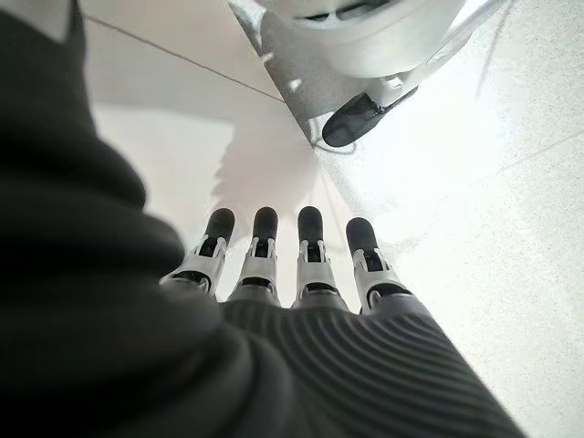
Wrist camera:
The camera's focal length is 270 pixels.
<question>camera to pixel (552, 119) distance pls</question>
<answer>16.6 inches.</answer>
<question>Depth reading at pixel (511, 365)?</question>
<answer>21.3 inches.</answer>
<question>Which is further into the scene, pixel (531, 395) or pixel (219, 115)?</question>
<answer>Pixel (531, 395).</answer>
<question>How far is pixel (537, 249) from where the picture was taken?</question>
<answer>18.8 inches.</answer>
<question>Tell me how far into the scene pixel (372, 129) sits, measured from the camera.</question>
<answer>20.1 inches.</answer>
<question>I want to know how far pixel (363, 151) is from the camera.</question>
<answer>20.6 inches.</answer>
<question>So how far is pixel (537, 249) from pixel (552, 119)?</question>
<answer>8.7 inches.</answer>
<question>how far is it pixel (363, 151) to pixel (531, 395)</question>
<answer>24.0 inches.</answer>
